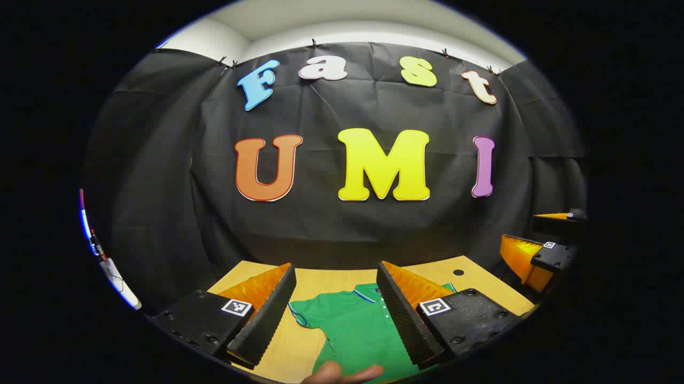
Is distance camera to the wooden table at 320,277 smaller than 140 centimetres?
A: No
B: Yes
B: Yes
Tell me the distance from the viewpoint to pixel 305,79.
A: 59.0 centimetres
B: 6.3 centimetres
C: 13.3 centimetres
D: 28.0 centimetres
A: 59.0 centimetres
What's the range from the camera to pixel 407,284?
A: 20.9 centimetres
B: 10.2 centimetres
B: 10.2 centimetres
Distance of pixel 367,265 from the lens?
A: 99.7 centimetres
B: 64.2 centimetres
B: 64.2 centimetres
Does the gap between the lens and pixel 448,102 exceed 90 centimetres?
A: Yes
B: No
B: No
camera to pixel 466,133 distance pls
A: 54.3 centimetres
B: 25.0 centimetres
C: 117.9 centimetres
A: 54.3 centimetres
